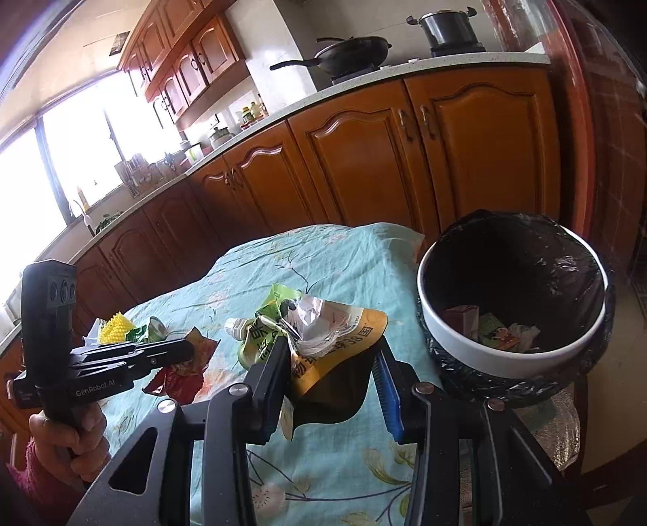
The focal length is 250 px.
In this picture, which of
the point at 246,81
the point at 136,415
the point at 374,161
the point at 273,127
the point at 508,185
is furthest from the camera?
the point at 246,81

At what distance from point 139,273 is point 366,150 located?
1344 millimetres

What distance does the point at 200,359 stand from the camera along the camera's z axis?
18.8 centimetres

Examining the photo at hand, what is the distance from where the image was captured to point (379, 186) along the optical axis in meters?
0.83

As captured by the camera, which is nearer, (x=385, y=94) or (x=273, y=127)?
(x=385, y=94)

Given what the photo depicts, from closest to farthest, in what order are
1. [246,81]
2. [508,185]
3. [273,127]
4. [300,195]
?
[508,185] < [273,127] < [300,195] < [246,81]

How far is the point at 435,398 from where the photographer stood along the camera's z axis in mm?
70

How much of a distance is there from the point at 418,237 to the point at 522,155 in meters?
0.51

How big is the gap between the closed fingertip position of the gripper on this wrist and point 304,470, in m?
0.11

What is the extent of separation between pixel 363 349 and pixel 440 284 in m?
0.18

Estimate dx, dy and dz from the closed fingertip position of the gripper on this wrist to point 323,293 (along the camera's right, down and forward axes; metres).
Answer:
(-0.007, -0.017, 0.187)

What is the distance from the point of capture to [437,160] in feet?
2.17

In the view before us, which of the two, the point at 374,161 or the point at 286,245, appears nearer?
the point at 286,245

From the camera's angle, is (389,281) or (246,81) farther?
(246,81)

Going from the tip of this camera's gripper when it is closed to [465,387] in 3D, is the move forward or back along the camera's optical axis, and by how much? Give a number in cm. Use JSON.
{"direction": "forward", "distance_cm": 3.2}

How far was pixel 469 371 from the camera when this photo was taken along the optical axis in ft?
0.53

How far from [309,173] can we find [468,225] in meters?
0.80

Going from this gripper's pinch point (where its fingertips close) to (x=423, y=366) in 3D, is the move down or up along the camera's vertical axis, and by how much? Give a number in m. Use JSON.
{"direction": "down", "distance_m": 0.036}

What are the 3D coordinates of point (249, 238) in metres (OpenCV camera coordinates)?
(-0.462, -0.231, 1.400)

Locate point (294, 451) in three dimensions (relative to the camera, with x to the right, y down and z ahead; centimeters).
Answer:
(-2.6, 13.5, 16.0)

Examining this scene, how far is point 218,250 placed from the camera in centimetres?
157.0

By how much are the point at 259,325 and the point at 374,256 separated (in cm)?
22.5

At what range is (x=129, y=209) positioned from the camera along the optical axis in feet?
3.43

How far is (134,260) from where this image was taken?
1.11m

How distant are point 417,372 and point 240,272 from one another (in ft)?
1.27

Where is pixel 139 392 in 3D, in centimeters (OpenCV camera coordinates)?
(-29.8, 18.0, 27.8)

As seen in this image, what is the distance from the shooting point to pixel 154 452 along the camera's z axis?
0.04 meters
